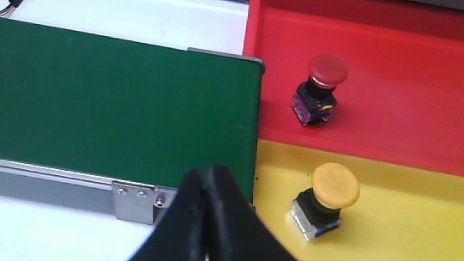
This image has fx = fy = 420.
Q: In the real world, how wide is the yellow button?
(a) 0.04 m
(b) 0.07 m
(c) 0.01 m
(d) 0.02 m
A: (a)
Q: Camera-to-yellow button range?
(a) 0.34 m
(b) 0.65 m
A: (a)
Q: Between the red tray at (407, 110) and the yellow tray at (406, 243), which is further from where the shot was taken?
(a) the yellow tray
(b) the red tray
A: (b)
